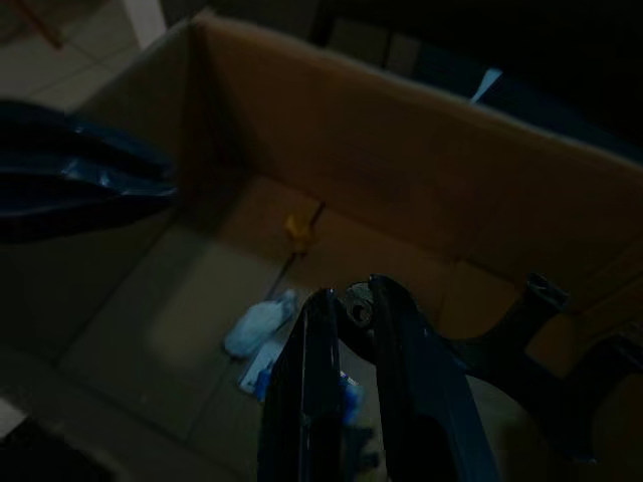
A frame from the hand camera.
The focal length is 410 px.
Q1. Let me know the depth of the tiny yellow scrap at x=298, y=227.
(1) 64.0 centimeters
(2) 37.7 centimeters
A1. 2

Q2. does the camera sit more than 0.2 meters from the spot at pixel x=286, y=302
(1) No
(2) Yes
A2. 2

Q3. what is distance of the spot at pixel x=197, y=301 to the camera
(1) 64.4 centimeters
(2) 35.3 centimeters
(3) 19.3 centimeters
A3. 2

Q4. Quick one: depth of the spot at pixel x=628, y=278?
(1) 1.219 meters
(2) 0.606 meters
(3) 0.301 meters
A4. 3

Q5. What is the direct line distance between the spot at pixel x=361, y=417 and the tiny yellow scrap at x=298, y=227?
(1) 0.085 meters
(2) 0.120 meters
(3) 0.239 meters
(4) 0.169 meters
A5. 4

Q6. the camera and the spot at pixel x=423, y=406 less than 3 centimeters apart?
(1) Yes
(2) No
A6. 2

